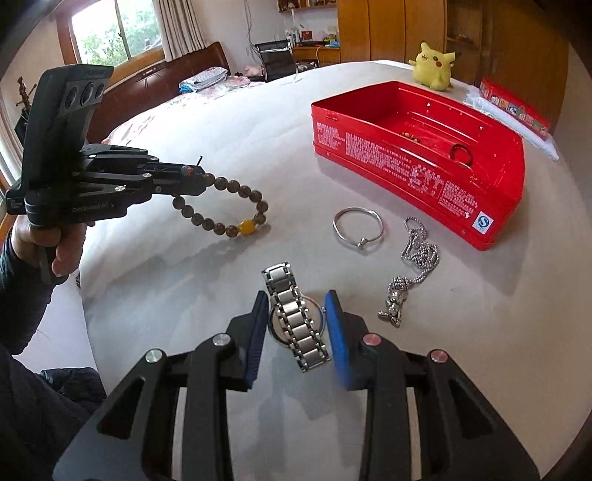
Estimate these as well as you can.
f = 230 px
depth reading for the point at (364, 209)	210 mm
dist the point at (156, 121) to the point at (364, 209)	2069 mm
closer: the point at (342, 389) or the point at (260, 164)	The point at (342, 389)
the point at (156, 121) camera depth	1479 mm
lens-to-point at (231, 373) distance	66 mm
